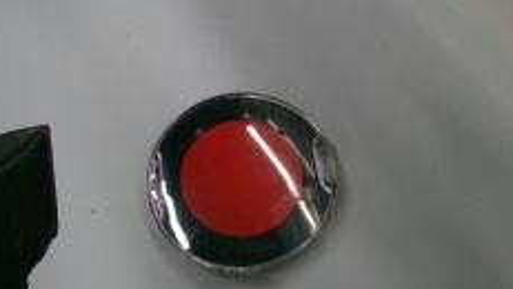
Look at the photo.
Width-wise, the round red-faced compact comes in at 59 mm.
